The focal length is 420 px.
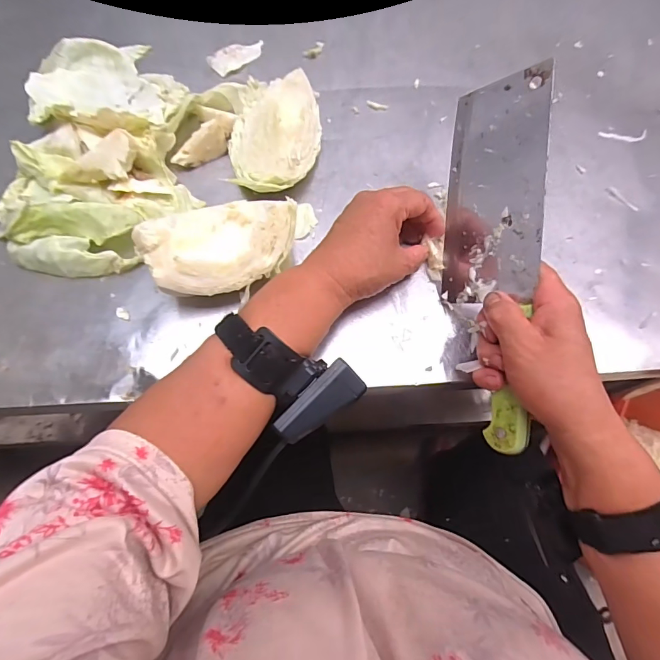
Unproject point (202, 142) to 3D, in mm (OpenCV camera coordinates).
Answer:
(-129, -190, 425)

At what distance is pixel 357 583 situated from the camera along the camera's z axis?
0.32 metres

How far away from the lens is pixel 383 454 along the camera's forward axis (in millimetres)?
1050

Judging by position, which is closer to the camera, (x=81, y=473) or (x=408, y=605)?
(x=81, y=473)

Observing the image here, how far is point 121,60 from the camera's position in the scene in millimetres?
486

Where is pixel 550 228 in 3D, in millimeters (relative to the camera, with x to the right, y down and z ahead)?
(221, -102, 421)

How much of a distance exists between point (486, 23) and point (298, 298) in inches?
20.24

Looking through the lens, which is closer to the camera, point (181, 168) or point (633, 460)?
point (633, 460)

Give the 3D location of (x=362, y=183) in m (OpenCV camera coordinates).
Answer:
(0.034, -0.153, 0.438)

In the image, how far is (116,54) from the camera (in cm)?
48.4

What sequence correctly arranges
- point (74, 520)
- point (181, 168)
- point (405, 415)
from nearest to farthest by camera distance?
point (74, 520) → point (181, 168) → point (405, 415)

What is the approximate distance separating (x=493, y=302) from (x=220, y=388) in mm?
205

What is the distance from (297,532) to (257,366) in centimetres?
25.9

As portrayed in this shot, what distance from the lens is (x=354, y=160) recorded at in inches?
17.78

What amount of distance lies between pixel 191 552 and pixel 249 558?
0.20 metres

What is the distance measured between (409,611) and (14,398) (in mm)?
332

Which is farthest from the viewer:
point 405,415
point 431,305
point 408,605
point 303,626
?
point 405,415

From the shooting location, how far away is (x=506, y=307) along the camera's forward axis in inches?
11.63

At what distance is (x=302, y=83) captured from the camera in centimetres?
41.4

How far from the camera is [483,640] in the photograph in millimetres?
259

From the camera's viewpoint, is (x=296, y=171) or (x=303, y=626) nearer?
(x=303, y=626)

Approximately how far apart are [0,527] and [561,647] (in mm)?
344

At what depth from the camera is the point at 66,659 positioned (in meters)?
0.17
